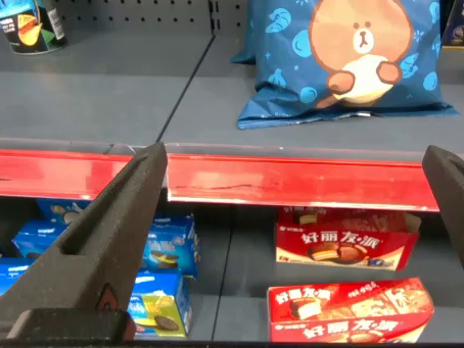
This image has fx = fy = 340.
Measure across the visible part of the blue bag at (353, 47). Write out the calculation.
Physical size ≈ 23.4 cm
Edges: (236, 56), (440, 42)
Apparent size = √((440 − 236)² + (56 − 42)²) = 204 px
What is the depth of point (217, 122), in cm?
31.8
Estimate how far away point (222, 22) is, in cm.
50.0
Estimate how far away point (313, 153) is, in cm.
29.0
